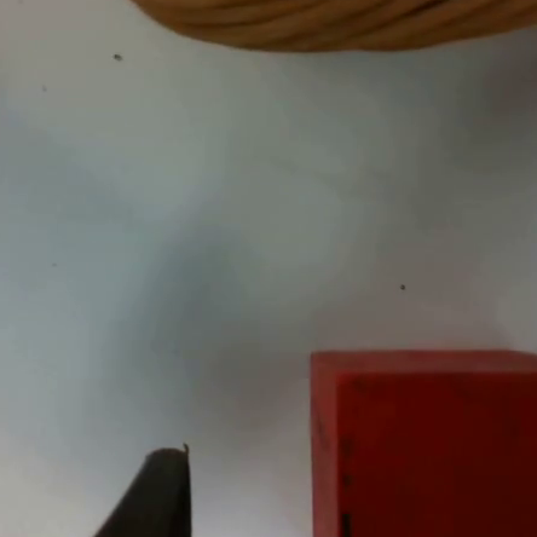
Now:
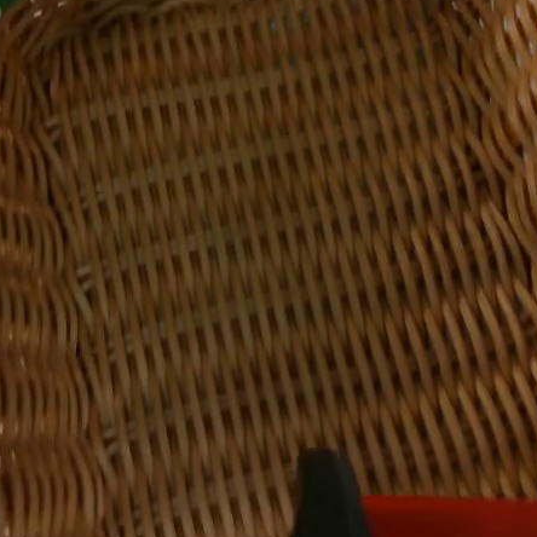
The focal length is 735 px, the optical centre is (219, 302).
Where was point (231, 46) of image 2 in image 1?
out of view
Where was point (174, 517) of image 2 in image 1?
out of view
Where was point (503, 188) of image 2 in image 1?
out of view
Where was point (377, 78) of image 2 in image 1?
out of view
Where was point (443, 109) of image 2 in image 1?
out of view
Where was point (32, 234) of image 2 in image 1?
out of view
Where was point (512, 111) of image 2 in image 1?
out of view
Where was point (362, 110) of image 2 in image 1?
out of view
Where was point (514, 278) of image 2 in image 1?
out of view
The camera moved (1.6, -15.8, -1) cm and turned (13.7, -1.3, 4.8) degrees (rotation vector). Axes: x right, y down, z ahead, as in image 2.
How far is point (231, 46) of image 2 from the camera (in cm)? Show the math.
Same point in image 1: out of view, so can't triangulate
Depth ≈ 23.8 cm
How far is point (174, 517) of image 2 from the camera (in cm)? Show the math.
Same point in image 1: out of view, so can't triangulate
Depth ≈ 20.4 cm
